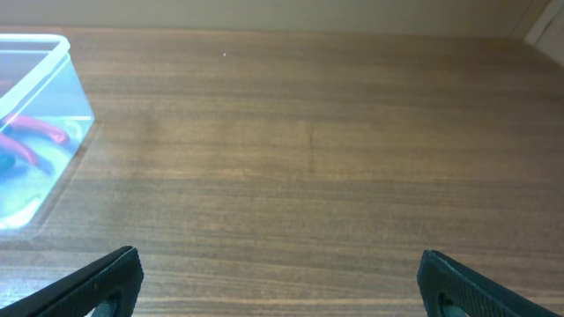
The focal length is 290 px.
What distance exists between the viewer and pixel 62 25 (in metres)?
0.555

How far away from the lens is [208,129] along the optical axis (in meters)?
0.350

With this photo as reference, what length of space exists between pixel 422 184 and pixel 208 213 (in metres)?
0.221

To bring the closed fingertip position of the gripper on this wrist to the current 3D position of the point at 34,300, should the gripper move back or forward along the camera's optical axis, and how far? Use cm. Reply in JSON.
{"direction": "back", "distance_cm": 3.5}

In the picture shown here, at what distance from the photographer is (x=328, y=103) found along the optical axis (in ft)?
1.307

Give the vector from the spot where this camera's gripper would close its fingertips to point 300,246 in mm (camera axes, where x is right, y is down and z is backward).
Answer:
(19, 42, -151)

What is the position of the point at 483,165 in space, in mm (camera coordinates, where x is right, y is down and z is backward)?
(234, 9, -325)

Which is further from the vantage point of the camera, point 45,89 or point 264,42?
point 264,42

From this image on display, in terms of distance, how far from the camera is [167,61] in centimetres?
46.7

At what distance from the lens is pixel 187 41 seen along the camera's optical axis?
0.520 meters

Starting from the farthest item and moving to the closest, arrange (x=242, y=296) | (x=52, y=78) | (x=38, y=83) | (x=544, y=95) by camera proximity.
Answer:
(x=544, y=95) > (x=52, y=78) > (x=38, y=83) > (x=242, y=296)

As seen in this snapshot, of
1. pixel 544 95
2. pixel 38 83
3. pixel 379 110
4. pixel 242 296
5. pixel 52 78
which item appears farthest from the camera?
pixel 544 95

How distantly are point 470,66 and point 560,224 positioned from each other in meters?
0.326

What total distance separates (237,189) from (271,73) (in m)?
0.236

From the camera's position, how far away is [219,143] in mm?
332

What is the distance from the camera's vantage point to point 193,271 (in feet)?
0.743

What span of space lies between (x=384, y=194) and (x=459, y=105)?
0.738ft

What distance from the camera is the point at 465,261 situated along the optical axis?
0.241 m

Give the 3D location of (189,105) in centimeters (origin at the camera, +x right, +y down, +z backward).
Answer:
(-12.1, -7.0, -38.4)

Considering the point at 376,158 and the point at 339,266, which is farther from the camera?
the point at 376,158

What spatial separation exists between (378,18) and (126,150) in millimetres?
519

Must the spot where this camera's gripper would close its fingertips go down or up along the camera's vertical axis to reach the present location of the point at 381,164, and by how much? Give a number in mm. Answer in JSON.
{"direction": "up", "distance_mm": 27}

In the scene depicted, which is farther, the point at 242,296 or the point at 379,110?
the point at 379,110

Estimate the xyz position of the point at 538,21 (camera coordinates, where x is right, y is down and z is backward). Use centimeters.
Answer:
(51.9, -27.2, -56.8)

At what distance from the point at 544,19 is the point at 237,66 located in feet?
1.996

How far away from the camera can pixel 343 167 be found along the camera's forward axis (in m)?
0.314

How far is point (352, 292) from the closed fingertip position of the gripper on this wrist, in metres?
0.154
